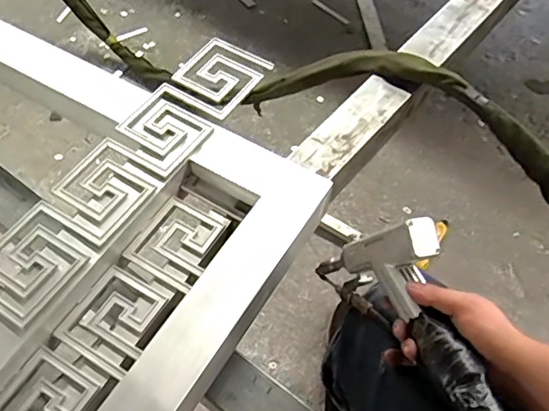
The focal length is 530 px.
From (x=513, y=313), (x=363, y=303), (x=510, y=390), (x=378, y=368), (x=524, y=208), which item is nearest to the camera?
(x=510, y=390)

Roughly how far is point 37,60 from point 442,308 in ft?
2.313

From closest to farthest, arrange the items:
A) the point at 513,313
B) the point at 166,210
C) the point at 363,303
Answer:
the point at 363,303 → the point at 166,210 → the point at 513,313

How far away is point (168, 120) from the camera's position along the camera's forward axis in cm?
77.4

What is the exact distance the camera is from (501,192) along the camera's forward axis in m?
1.369

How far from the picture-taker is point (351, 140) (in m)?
0.867

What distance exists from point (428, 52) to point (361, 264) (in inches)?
20.78

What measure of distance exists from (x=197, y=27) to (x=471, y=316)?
1.434m

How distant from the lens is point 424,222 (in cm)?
52.7

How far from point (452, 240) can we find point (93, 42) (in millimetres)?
1175

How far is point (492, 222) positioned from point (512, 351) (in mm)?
928

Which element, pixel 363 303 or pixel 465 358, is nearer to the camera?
pixel 465 358

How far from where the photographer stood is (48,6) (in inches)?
67.73

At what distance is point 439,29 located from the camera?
1.032 meters

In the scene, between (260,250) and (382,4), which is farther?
(382,4)

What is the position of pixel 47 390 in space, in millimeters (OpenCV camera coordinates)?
(-259, 212, 602)

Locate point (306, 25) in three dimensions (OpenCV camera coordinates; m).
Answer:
(0.099, -0.567, 1.710)

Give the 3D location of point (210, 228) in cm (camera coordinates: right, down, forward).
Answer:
(-8.8, 3.1, 72.7)

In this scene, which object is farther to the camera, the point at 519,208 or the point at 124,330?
the point at 519,208

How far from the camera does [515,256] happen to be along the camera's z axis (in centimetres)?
126.8

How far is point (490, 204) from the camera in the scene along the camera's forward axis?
4.447ft

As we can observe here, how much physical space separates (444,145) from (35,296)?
1.115 m

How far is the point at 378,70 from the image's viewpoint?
94.9cm
